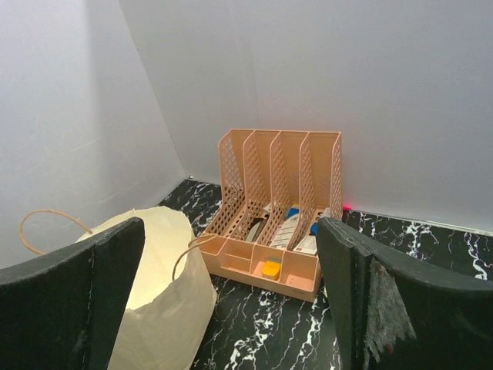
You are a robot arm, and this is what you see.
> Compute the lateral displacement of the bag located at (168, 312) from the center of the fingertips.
Around 11.7 cm left.
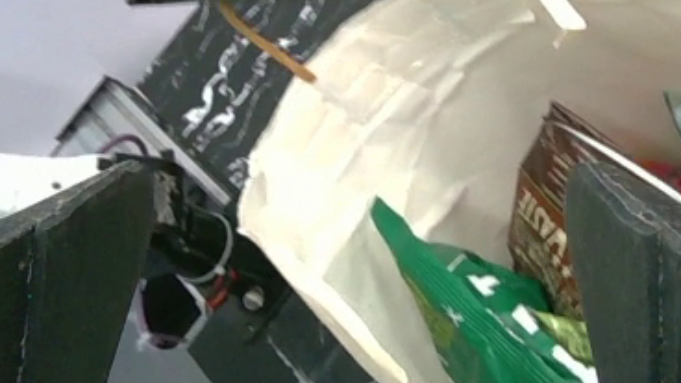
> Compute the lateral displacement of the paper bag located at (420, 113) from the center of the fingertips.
Around 2.2 cm right.
